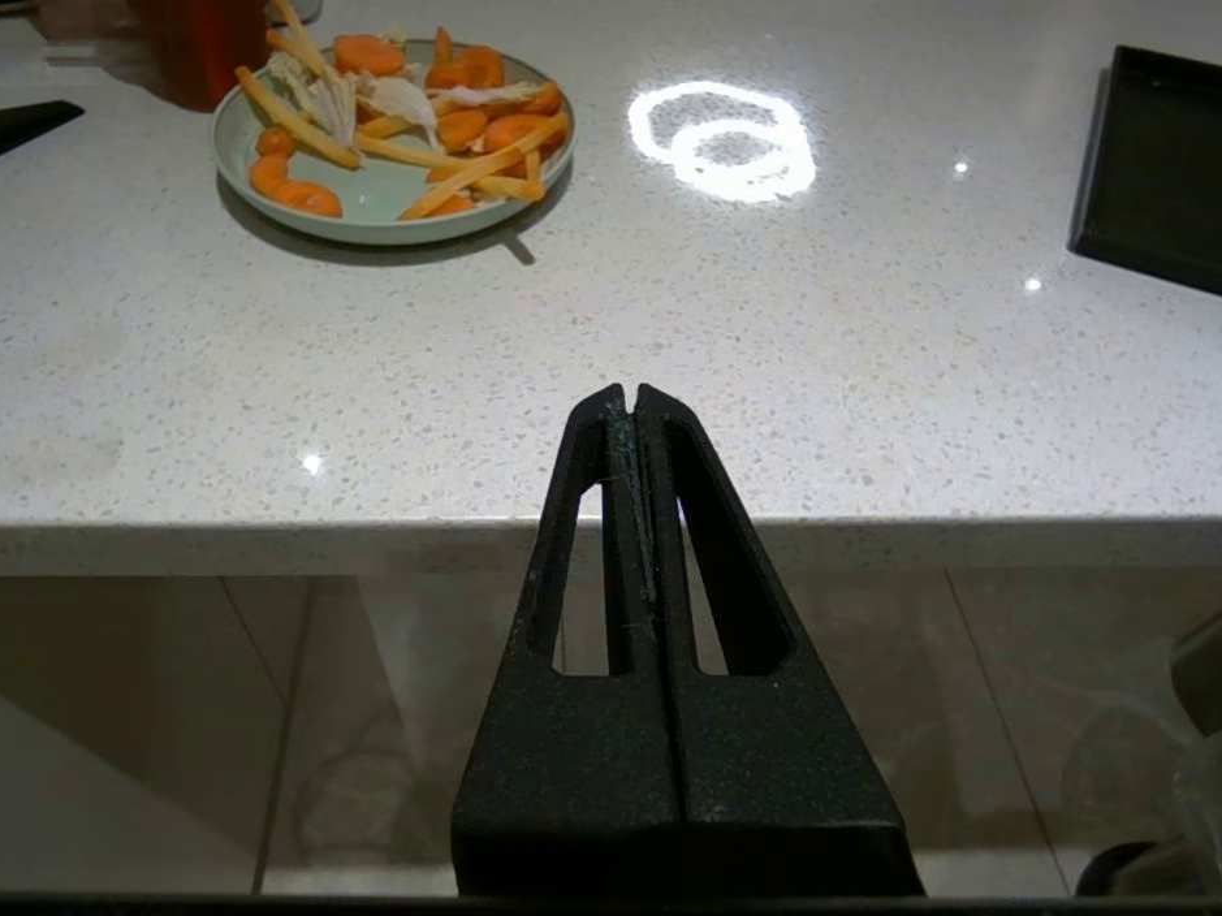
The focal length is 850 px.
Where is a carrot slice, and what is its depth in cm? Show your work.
Pixel: (363, 52)
Edge pixels: (333, 54), (404, 54)
Size in the image = 404 − 333 = 71 px
Physical size ≈ 4.0 cm
Depth = focal length × physical size / size in the image = 850 × 4.0 / 71 = 47.9 cm
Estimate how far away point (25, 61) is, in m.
0.54
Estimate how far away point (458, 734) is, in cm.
113.8
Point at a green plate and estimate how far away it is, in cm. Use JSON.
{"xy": [380, 189], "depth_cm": 44.7}
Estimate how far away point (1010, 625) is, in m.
1.28
